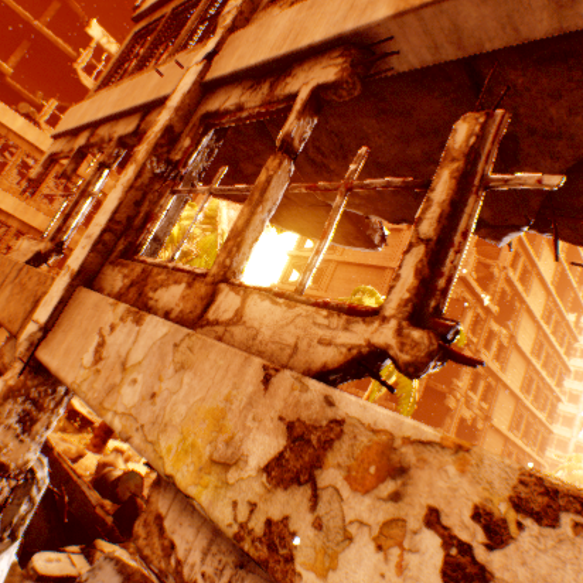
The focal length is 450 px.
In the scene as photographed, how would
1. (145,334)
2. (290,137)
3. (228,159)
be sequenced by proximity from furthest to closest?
(228,159) → (290,137) → (145,334)

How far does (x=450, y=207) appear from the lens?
2052mm

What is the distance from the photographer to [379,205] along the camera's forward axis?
17.6 feet

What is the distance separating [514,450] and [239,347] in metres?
41.6

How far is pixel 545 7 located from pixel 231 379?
2.58 meters

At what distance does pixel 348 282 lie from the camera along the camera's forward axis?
33.2 m

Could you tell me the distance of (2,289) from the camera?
5.34 meters

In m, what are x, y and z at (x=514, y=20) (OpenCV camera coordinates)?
(1.27, -1.56, 2.53)

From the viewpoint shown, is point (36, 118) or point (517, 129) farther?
point (36, 118)

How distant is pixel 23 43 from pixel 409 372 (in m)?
29.8

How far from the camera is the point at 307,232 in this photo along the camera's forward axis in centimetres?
787

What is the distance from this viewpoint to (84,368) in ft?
10.4

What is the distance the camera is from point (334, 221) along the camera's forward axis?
8.50 ft

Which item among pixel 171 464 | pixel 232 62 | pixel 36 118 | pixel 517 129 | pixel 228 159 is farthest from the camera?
pixel 36 118

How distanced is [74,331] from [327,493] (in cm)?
267

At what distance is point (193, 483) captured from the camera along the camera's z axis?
2080 millimetres

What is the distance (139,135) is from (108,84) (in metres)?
3.88

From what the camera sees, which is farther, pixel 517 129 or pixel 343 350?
pixel 517 129

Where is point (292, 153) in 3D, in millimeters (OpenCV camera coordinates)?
(2, -1010, 3222)

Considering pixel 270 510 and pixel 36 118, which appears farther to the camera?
pixel 36 118

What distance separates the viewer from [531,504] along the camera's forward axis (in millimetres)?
1297

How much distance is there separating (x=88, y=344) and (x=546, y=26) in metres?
3.57

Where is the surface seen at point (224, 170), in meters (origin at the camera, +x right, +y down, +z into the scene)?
(-0.57, -1.02, 3.70)
